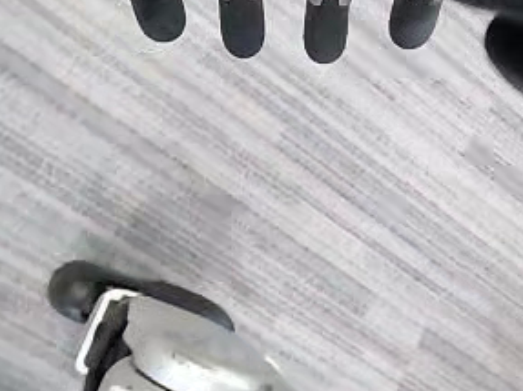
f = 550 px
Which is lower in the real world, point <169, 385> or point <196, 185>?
Point <196, 185>
